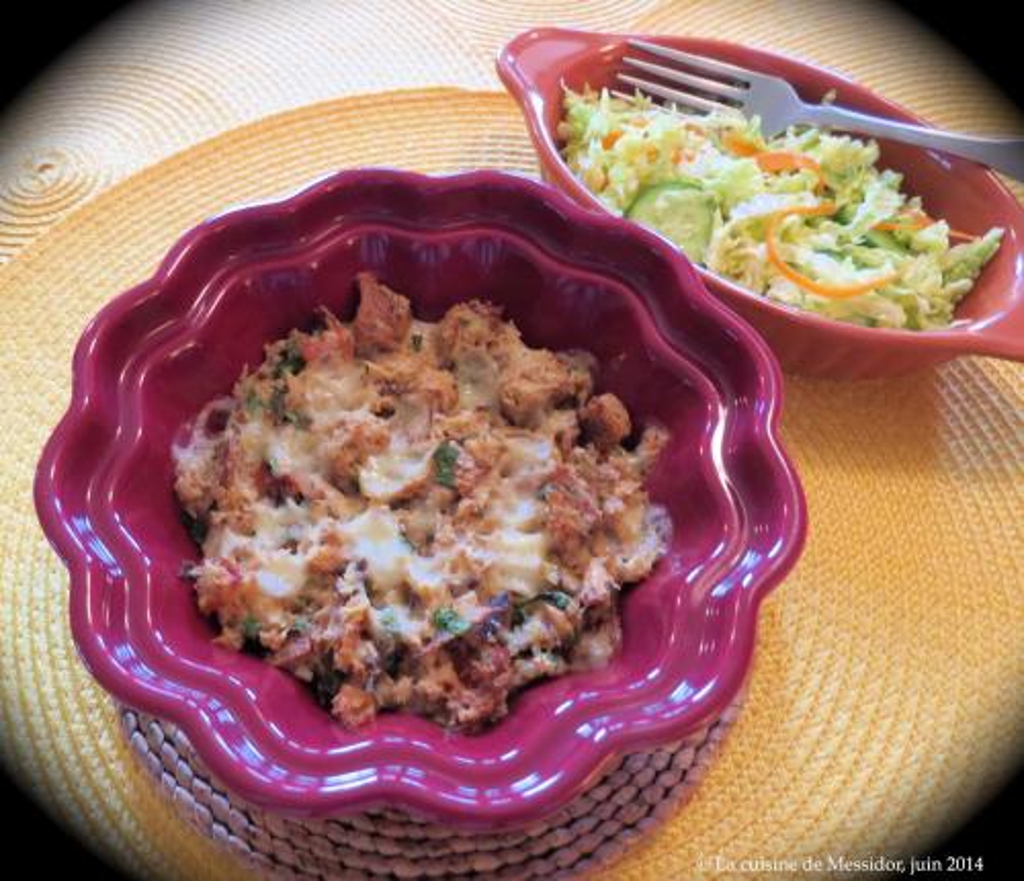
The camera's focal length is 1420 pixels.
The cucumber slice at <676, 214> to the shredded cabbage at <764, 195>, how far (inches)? 1.3 inches
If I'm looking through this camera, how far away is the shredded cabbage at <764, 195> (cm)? 48.3 centimetres
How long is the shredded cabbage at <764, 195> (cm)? 15.0 centimetres
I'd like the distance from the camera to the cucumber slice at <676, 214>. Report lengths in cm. 47.3 centimetres
